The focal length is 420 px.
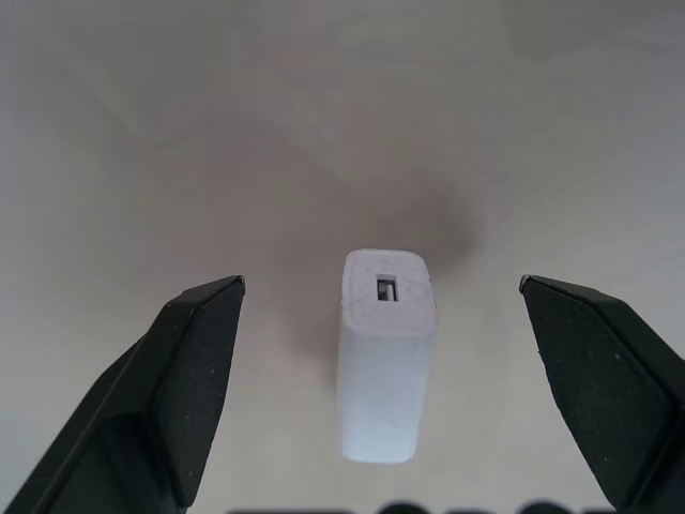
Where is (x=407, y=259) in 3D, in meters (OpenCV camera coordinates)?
(0.016, 0.000, 0.103)

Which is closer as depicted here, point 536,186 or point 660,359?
point 660,359

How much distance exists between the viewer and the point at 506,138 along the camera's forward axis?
0.10 metres

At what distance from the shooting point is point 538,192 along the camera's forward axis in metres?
0.11

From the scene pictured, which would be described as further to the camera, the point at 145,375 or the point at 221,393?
the point at 221,393

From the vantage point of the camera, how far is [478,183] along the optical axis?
11.1 centimetres

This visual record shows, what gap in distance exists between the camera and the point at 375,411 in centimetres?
10.5

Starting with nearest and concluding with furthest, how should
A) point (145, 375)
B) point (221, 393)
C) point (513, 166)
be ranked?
point (145, 375) < point (221, 393) < point (513, 166)

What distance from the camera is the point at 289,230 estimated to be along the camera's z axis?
0.394ft

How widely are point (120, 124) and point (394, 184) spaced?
0.07 meters

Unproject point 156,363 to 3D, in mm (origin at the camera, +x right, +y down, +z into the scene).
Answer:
(-28, 16, 64)

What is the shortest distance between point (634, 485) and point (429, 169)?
0.08 meters

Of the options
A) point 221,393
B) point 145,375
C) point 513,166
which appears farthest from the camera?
point 513,166

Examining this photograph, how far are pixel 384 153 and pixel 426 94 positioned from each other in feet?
0.06

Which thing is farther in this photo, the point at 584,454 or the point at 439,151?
the point at 439,151

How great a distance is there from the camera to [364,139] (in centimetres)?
10.6

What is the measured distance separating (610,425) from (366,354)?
0.05 metres

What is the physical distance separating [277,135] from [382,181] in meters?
0.03

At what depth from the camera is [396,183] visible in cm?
11.2

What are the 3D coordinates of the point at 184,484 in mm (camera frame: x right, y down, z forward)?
(-25, 36, 68)

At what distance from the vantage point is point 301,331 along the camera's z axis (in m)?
0.14

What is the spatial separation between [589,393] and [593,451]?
0.01m

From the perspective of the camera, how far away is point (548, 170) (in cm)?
10.8
